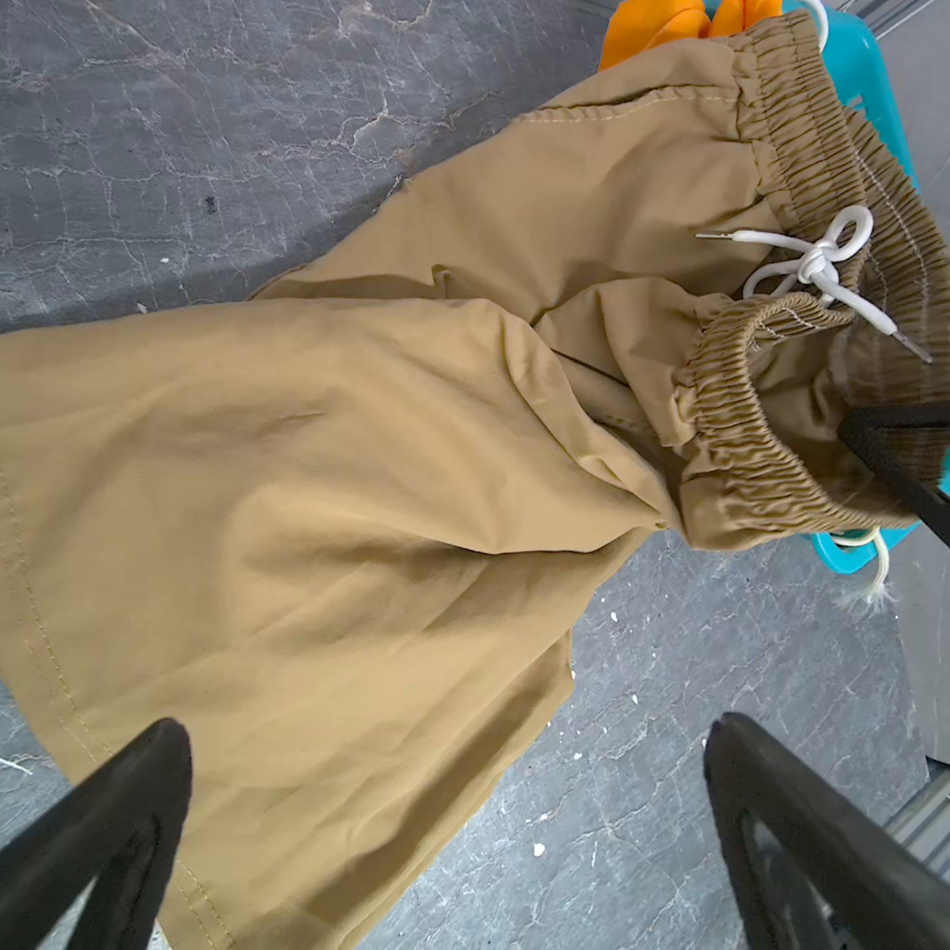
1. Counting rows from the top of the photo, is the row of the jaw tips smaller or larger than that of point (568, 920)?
Smaller
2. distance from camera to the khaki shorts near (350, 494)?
10.4 inches
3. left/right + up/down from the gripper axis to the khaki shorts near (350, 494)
Left 1.8 inches, then down 1.8 inches
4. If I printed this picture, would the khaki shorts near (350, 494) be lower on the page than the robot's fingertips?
No
